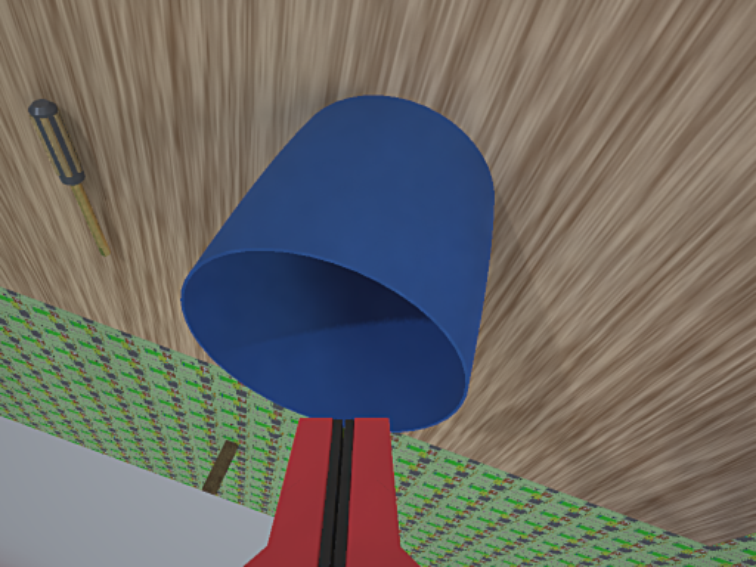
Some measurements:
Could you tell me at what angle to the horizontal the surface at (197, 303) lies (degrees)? 90
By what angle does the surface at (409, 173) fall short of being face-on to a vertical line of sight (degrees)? 88
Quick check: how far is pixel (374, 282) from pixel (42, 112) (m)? 0.211
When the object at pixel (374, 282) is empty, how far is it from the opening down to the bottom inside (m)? 0.102
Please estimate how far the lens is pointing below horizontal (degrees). 39
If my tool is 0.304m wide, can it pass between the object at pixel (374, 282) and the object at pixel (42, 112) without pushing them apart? no
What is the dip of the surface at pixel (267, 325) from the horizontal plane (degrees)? 89
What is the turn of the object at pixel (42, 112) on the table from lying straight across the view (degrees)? 84
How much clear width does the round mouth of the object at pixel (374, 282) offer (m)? 0.120
